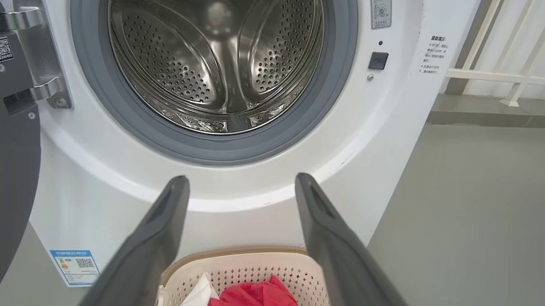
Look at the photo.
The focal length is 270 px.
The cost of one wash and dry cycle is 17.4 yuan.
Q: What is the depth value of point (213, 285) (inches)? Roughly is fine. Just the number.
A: 20
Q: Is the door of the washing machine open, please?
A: Yes, it is open.
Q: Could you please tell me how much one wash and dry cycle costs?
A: One wash and dry cycle costs 17.4 yuan.
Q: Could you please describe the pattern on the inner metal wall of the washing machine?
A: The inner metal wall is dotted with many small round holes.
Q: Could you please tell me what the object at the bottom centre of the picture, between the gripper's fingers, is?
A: It is a light-coloured laundry basket with some cloth items in it.
